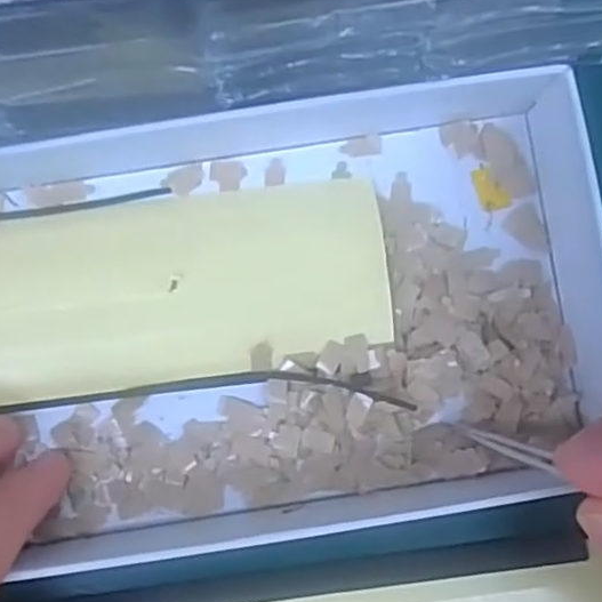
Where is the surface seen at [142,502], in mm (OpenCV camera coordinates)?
(-40, 51, 188)

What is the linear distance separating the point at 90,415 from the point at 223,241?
0.06 m

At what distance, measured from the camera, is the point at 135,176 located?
196 millimetres

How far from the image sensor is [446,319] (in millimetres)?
192

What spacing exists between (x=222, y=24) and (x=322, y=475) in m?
0.11

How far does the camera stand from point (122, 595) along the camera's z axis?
0.620 feet

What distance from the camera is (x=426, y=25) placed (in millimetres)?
160

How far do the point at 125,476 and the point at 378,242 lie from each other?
0.09m

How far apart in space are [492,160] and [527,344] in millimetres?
49

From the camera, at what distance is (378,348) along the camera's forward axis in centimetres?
19.1

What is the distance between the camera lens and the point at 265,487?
189mm

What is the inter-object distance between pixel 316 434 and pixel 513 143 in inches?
3.63

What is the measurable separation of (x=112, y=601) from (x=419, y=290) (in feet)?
0.37

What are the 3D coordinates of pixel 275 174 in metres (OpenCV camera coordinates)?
(-0.007, -0.033, 0.198)

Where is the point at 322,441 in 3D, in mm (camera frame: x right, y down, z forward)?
(5, 36, 190)

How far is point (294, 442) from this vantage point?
19.0 centimetres

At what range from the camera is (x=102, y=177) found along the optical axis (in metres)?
0.20

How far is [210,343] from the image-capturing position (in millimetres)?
187
